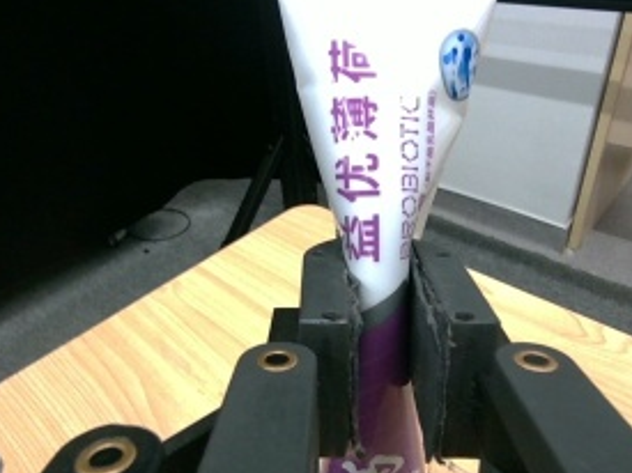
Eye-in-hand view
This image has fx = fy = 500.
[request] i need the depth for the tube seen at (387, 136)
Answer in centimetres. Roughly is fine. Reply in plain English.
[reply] From where the picture was taken, the tube seen at (387, 136) is about 8 cm away.
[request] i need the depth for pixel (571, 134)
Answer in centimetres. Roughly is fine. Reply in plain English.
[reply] From where the picture was taken, pixel (571, 134) is about 121 cm away.
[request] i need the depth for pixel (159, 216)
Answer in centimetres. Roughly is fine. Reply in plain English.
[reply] From where the picture was taken, pixel (159, 216) is about 174 cm away.
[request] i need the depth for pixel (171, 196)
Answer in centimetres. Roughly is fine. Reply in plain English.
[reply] From where the picture was taken, pixel (171, 196) is about 165 cm away.
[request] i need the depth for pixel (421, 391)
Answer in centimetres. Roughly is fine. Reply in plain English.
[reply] From where the picture was taken, pixel (421, 391) is about 9 cm away.
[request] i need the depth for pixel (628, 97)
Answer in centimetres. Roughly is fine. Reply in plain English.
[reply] From where the picture was taken, pixel (628, 97) is about 110 cm away.
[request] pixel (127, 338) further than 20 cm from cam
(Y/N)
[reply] Y
